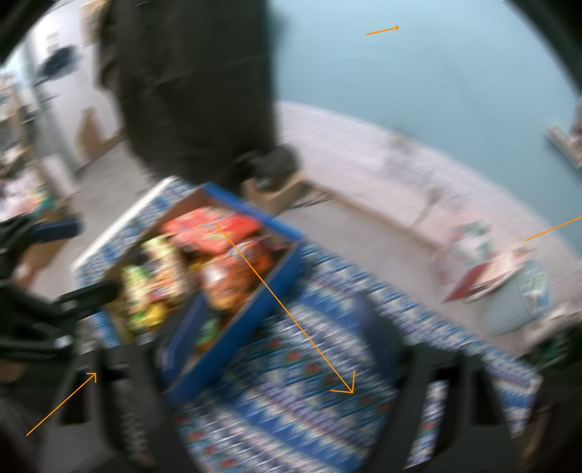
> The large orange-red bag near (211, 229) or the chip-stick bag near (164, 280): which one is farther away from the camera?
the large orange-red bag
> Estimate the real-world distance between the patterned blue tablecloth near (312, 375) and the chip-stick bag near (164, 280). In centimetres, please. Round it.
25 cm
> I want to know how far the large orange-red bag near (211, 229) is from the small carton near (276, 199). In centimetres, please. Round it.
61 cm
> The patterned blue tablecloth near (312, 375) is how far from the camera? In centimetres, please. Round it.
28 cm
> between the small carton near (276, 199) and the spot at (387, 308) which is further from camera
the small carton near (276, 199)
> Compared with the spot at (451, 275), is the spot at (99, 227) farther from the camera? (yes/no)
yes
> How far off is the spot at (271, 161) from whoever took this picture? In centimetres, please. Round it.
90 cm
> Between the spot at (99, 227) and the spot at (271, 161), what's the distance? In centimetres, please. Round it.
113 cm
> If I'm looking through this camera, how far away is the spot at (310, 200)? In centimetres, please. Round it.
104 cm
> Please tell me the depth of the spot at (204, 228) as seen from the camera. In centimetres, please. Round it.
34 cm
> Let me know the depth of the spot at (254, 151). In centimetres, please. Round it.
91 cm
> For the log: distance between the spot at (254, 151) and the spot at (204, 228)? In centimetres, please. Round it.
67 cm
